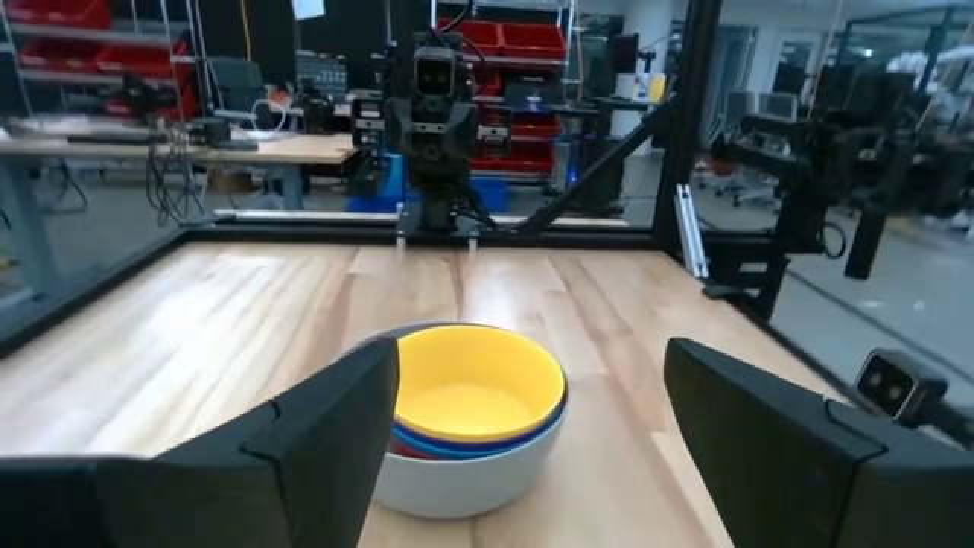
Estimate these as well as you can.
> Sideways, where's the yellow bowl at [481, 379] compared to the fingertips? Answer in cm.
Estimate: 1.8 cm left.
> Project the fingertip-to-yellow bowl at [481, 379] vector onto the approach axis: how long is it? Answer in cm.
The yellow bowl at [481, 379]: 23.9 cm.
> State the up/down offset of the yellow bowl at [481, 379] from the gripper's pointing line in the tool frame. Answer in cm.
15.0 cm down in the tool frame.
